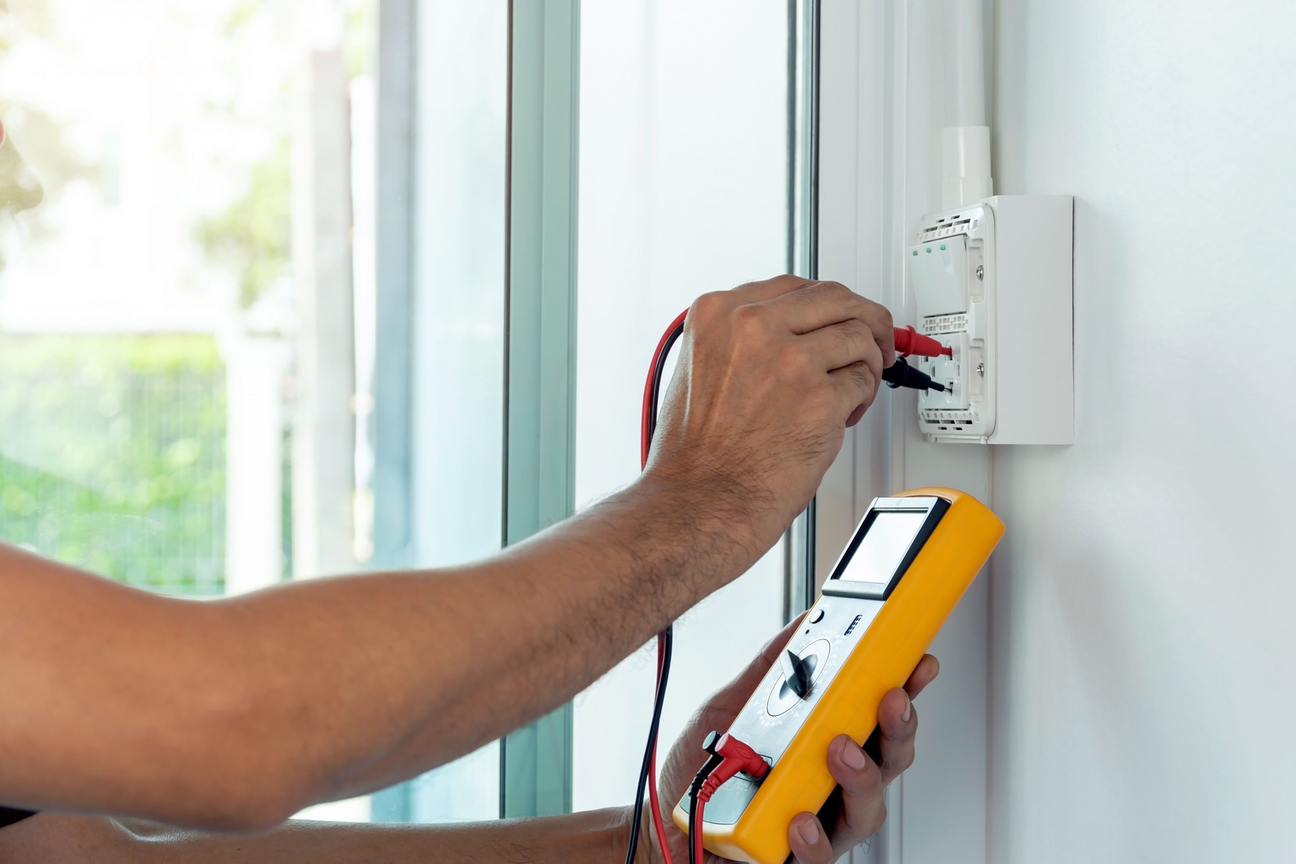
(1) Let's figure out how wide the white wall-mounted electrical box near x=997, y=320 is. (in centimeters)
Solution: 7 cm
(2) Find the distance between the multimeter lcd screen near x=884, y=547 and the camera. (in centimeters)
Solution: 63 cm
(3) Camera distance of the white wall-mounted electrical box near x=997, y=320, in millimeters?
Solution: 627 mm
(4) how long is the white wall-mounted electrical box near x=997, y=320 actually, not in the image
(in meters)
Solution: 0.12 m
